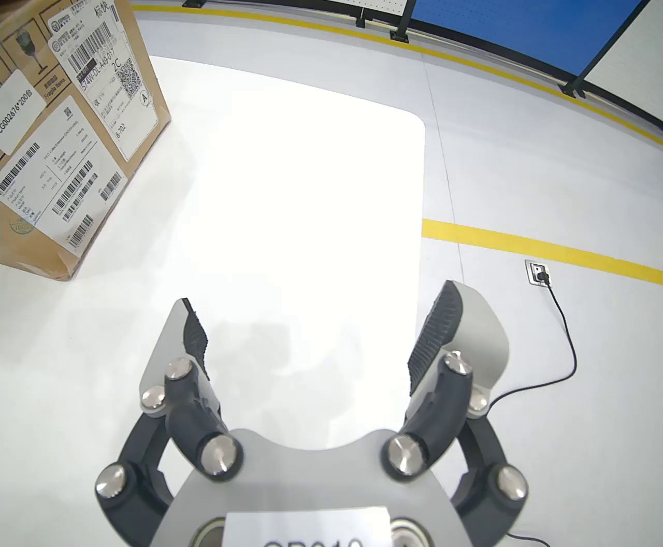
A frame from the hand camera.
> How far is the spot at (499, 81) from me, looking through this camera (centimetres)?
About 158.2 cm.
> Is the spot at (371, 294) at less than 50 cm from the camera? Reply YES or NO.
YES.
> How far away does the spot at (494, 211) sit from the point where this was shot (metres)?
About 1.083 m.
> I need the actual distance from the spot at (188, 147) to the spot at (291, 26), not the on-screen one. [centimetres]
About 197.9 cm.
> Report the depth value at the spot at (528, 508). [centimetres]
About 66.1 cm.
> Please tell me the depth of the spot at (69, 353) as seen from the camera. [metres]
About 0.197 m.
